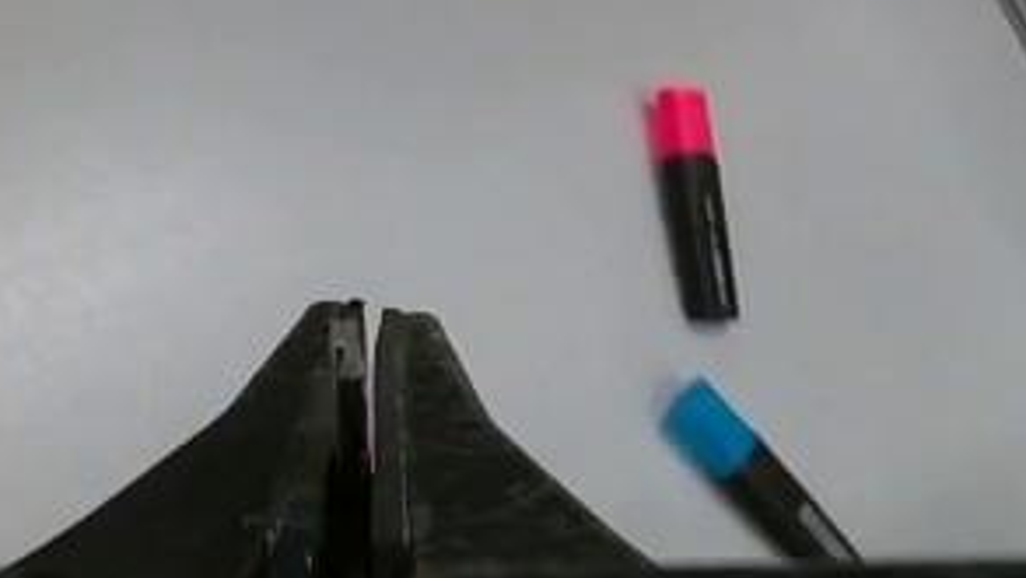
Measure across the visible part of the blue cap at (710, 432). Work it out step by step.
Real span ≈ 3.9 cm
Opposite edges: (674, 396), (744, 466)
Span in the image = √((744 − 674)² + (466 − 396)²) = 99 px
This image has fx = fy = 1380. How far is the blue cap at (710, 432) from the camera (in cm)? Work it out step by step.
Distance from the camera = focal length × real span / span in the image = 1380 × 3.9 / 99 = 54.4 cm
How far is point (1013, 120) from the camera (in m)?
0.762
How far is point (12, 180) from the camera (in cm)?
44.6
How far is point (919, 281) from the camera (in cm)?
66.6
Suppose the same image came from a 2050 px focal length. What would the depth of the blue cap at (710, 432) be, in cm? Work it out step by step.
Distance from the camera = focal length × real span / span in the image = 2050 × 3.9 / 99 = 80.8 cm
